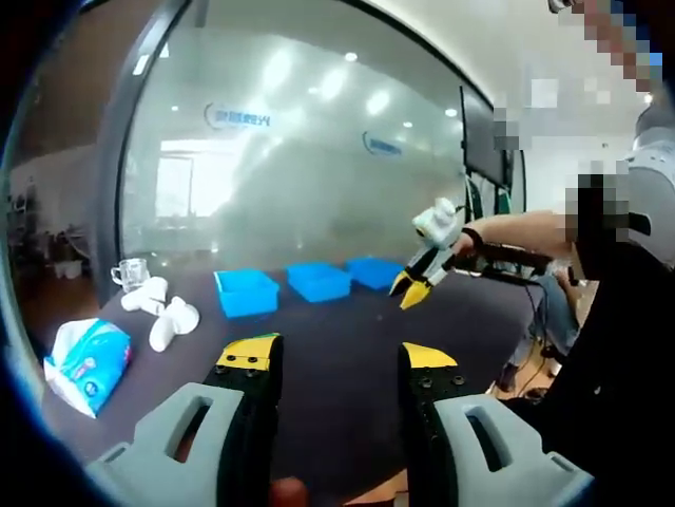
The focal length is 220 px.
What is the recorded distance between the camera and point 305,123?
0.742 meters

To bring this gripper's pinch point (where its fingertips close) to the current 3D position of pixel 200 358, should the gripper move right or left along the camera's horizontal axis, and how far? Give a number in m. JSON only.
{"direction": "left", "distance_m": 0.197}

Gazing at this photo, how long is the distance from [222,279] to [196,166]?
0.385 m

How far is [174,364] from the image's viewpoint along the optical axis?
203mm

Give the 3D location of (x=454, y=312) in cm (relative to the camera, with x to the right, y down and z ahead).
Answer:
(24.6, 14.7, 44.1)

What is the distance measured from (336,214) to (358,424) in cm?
77.2

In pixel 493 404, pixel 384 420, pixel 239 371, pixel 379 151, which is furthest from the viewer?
pixel 379 151

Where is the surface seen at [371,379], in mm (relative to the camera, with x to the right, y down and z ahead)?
(35, 166, 241)

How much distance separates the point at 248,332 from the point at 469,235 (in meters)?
0.431

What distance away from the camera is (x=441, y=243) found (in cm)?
36.7

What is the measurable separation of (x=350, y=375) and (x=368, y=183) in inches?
32.39

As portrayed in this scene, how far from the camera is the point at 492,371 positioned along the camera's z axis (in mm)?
226

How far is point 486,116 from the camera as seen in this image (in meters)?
0.822

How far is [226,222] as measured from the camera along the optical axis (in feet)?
2.150

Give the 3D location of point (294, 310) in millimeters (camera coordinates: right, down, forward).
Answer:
(-101, 132, 443)

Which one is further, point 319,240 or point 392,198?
point 392,198

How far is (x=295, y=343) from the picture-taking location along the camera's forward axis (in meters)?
0.318

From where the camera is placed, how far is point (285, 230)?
2.541 ft

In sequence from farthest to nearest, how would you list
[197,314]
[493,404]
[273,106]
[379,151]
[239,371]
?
[379,151]
[273,106]
[197,314]
[239,371]
[493,404]

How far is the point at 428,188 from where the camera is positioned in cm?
118.0

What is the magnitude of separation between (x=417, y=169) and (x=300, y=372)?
1.121 meters

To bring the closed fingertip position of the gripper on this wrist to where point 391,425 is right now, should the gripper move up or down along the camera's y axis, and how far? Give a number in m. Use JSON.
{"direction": "down", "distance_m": 0.126}

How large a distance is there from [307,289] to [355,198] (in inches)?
21.27

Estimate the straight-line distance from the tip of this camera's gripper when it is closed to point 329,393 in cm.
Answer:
14.8

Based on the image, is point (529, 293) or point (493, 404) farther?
point (529, 293)

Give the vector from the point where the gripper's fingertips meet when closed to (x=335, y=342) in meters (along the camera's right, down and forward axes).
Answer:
(-0.010, 0.101, 0.205)

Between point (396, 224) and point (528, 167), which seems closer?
point (396, 224)
